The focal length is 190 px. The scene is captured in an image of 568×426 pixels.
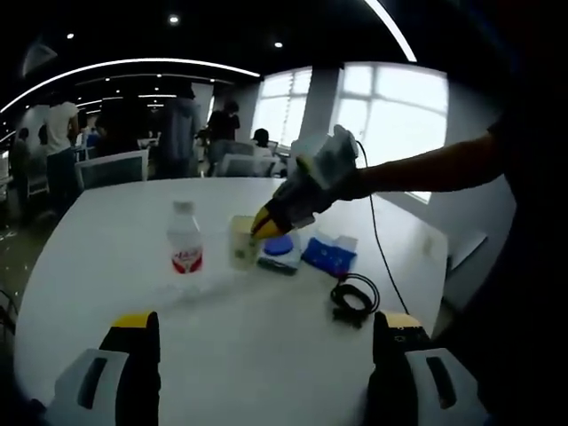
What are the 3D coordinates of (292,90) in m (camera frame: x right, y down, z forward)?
(0.402, -3.044, 3.445)

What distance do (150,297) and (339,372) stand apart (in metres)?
0.349

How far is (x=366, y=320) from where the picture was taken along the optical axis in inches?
12.41

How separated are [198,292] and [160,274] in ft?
0.320

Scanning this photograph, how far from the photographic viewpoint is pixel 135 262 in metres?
0.338

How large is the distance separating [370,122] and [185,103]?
2515 millimetres

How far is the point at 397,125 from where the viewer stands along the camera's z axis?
6.304 ft

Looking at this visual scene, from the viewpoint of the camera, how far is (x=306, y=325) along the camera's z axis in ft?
0.980

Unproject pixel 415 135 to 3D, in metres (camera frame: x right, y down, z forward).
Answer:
(1.835, -1.168, 1.726)

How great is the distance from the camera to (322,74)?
268.6cm

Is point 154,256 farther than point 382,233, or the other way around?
point 382,233

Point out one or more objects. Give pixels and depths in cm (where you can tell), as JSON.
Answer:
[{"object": "coiled black cable", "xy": [355, 297]}, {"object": "white table", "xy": [248, 342], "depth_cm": 25.3}, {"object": "clear water bottle", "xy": [185, 241]}, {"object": "pale cup", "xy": [240, 242], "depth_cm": 30.0}, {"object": "blue packet", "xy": [329, 254], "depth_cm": 46.1}]

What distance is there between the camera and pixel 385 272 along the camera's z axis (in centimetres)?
47.1

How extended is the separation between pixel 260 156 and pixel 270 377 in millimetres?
1178

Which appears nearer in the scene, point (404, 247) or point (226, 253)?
point (226, 253)

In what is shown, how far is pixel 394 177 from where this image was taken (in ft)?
0.784

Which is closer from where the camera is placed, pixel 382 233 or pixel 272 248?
pixel 272 248

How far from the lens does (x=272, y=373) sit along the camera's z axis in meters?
0.210
